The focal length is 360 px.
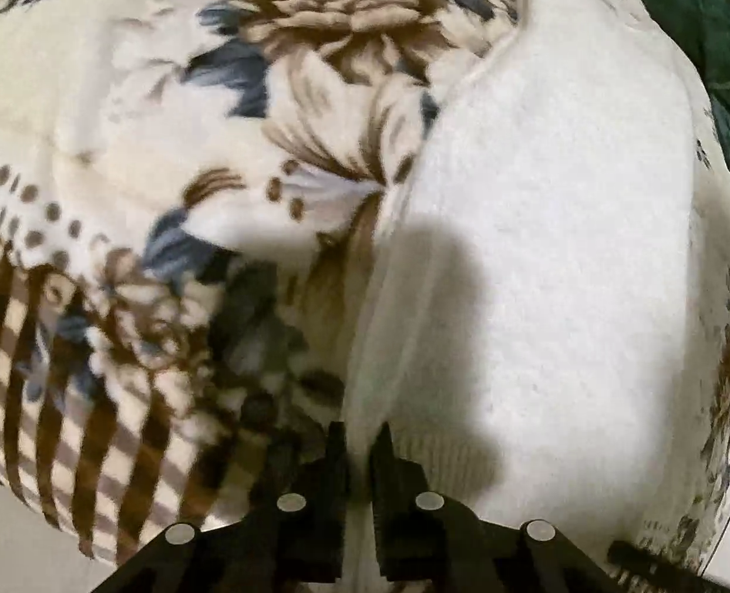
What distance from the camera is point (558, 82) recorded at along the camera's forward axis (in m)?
0.169

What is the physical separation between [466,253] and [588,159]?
10.5 cm

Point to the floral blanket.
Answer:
(59, 132)

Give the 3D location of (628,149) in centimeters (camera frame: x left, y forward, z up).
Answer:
(-16.3, 16.6, 9.7)

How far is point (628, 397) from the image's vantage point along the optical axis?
0.156 m

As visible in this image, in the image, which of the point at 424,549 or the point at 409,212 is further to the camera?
the point at 409,212

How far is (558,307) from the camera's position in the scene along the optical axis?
0.163 m

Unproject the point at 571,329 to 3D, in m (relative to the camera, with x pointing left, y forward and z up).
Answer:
(-0.106, 0.163, -0.014)

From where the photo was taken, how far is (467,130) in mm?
159

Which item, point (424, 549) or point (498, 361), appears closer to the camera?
point (424, 549)

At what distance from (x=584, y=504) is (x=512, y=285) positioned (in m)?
0.124

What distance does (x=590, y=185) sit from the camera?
16.8 centimetres

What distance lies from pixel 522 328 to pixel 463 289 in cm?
3.7

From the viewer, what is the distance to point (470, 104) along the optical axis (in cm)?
16.0

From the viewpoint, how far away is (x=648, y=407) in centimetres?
15.2

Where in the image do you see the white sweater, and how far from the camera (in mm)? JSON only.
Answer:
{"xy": [545, 243], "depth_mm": 164}

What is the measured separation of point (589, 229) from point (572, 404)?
0.094m

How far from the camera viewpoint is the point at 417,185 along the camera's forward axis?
156 millimetres
